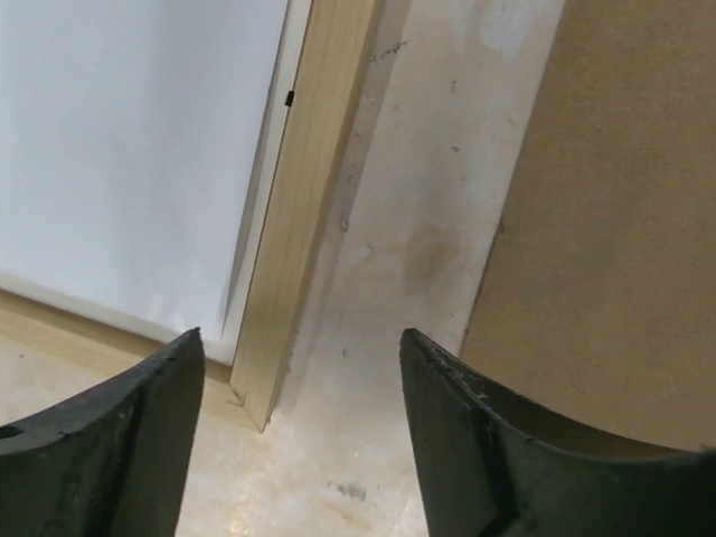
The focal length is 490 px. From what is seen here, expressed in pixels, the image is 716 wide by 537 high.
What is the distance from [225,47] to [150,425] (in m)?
0.109

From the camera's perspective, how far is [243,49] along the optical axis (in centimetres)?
14.2

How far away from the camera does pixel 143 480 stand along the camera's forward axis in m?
0.094

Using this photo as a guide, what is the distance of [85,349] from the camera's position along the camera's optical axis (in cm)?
17.1

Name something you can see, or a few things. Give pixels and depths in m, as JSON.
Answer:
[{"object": "rail", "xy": [310, 201], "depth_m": 0.142}]

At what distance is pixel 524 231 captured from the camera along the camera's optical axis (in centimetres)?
15.0

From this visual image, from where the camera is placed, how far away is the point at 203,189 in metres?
0.156

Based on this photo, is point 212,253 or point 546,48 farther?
point 212,253

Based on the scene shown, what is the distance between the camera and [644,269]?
15.0cm

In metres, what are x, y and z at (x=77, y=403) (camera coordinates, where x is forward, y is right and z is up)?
(0.084, -0.052, -0.025)

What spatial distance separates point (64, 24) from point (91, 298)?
0.094 metres

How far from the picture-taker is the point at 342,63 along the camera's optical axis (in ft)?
0.423

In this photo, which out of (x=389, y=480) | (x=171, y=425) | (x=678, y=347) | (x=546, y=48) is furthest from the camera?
(x=389, y=480)

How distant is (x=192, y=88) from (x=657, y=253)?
0.485 feet

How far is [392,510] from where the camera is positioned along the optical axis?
0.617ft

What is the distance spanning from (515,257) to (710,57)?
0.228ft

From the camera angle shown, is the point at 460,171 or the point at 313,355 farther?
the point at 313,355

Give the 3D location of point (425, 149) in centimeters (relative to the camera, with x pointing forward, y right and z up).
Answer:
(14.6, 2.0, 3.5)
